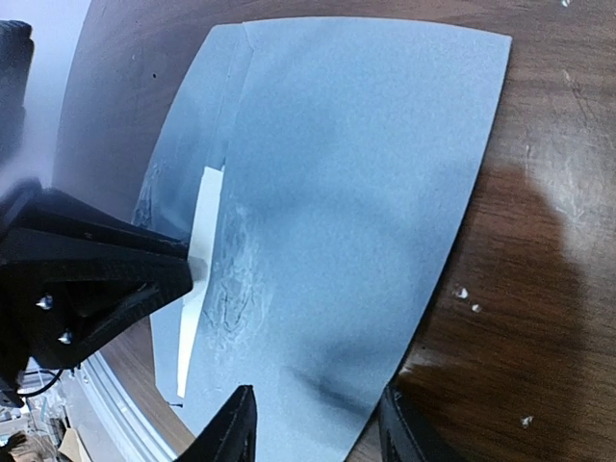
1. What are the components, in cm, of the vector that starts at the fingertips and ends at the envelope? Use camera axes x right, y down, z forward.
(1.4, -7.4, 0.3)
2. In cm, what are the coordinates of the letter in a camera-aligned frame (x right, y down, z forward) whose origin is the gripper's fingertip point?
(-5.3, -4.9, 5.1)
